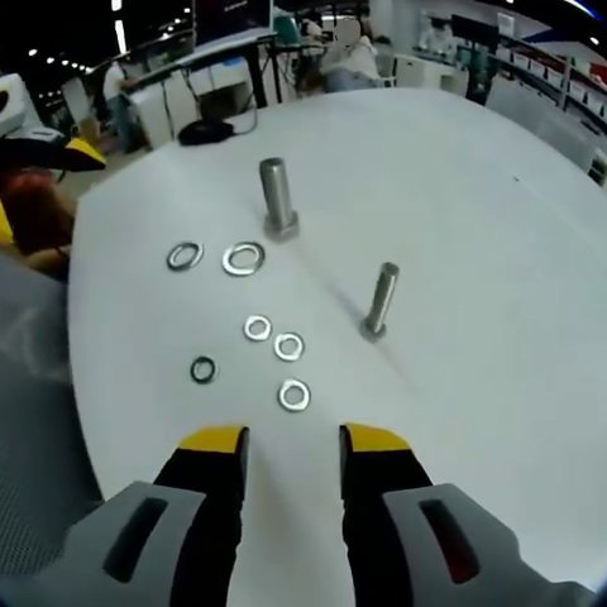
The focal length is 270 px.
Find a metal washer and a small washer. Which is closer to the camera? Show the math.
Metal washer: at (178, 266), depth ≈ 22.0 cm
Small washer: at (291, 385), depth ≈ 15.4 cm
Compare the depths: 15.4 < 22.0
Closer to the camera: small washer
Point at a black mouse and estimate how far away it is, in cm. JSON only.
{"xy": [204, 132], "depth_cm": 36.9}
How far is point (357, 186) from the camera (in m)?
0.253
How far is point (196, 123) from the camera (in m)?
0.375
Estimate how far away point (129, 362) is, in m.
0.176
